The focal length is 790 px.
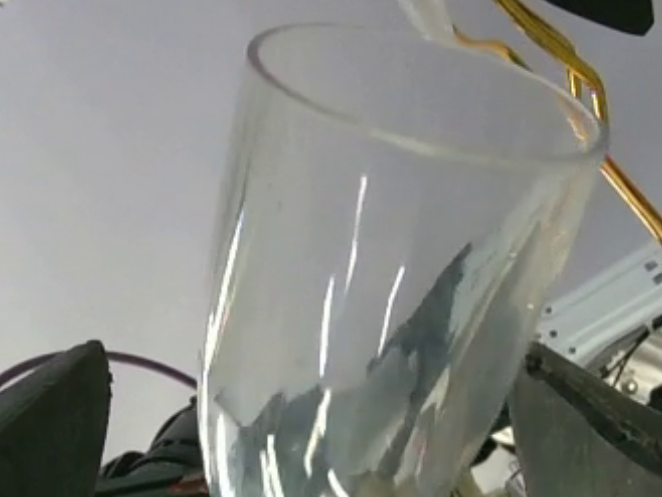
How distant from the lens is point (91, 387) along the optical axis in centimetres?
13.3

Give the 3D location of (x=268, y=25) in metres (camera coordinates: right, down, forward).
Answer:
(-0.057, -0.203, 0.722)

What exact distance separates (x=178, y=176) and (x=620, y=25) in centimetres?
61.0

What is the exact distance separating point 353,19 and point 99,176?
28.4 centimetres

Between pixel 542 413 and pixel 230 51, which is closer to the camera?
pixel 542 413

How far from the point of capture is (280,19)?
721mm

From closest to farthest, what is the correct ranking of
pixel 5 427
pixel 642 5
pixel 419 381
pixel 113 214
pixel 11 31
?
pixel 5 427
pixel 419 381
pixel 642 5
pixel 11 31
pixel 113 214

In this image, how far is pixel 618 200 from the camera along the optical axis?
0.835 meters

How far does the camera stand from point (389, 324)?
117 millimetres

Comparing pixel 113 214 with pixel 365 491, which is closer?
pixel 365 491

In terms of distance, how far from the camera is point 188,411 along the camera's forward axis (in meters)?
0.408

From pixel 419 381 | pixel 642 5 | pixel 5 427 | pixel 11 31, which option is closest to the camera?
pixel 5 427

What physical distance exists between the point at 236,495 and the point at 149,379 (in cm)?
76.0

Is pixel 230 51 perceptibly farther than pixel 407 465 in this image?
Yes

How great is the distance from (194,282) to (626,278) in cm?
44.4

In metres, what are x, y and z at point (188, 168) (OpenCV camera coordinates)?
(-0.140, -0.078, 0.769)

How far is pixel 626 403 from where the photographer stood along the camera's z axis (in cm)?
11.0

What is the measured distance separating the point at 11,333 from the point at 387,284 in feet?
2.606

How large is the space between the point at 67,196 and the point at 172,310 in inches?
6.36

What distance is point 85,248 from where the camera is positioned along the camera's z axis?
79.4 cm

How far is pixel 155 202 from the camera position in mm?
781

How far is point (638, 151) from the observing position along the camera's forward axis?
0.818 metres

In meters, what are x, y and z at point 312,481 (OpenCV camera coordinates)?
(-0.003, 0.038, 0.128)
